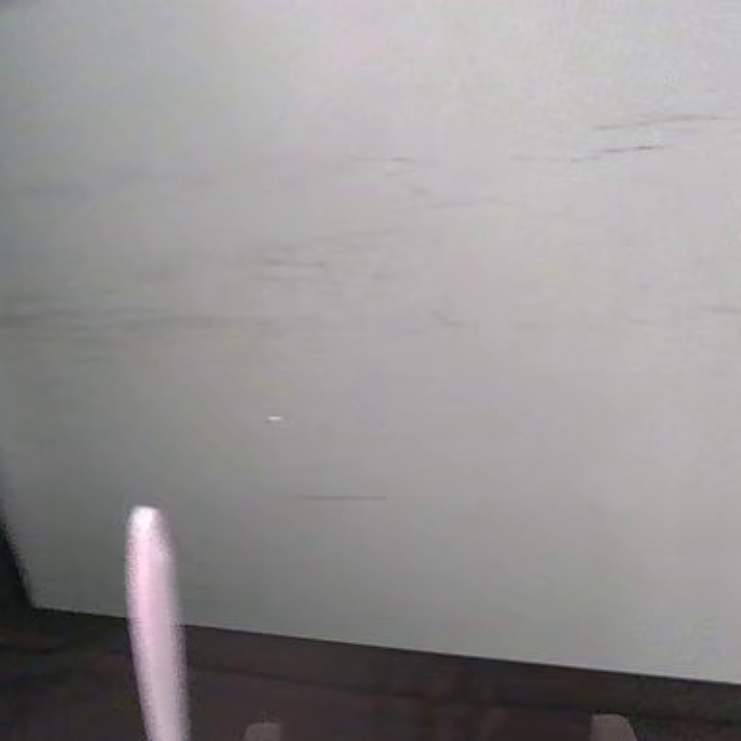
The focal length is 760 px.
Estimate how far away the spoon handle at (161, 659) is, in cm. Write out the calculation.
Physical span ≈ 1.3 cm
Edges: (134, 663), (184, 656)
Span in the image = sqrt((184 - 134)^2 + (663 - 656)^2) = 50 px
Distance from the camera = focal length * physical span / span in the image = 760 * 1.3 / 50 = 19.8 cm
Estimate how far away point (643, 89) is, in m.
0.578
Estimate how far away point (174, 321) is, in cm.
78.7
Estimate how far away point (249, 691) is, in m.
0.458
